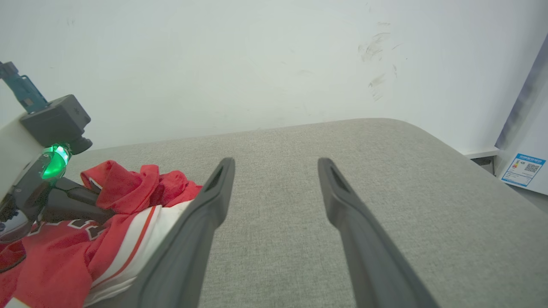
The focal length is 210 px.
The point at <427, 224> closer than the garment seen at <55, 252>? Reply YES or NO.
NO

how far is the garment seen at <55, 252> from the white wall seen at <214, 55> in real life
[cm]
49.8

Please identify which of the point at <417, 212> and the point at <305, 134> is nearest the camera.
point at <417, 212>

Estimate, in the real 3D scene, the distance from the point at <417, 212> to the point at <305, 134>. [cm]
21.8

What's the depth of the white wall seen at <214, 55> in this frame, in cm?
52.6

How far away from the viewer does the point at <155, 158> sit, in cm?
35.6

Is the point at <484, 281> located more distant from the camera compared to the point at <130, 124>? Reply YES or NO.
NO

Looking at this photo, what's the depth of the point at <239, 22>, in cm?
49.3

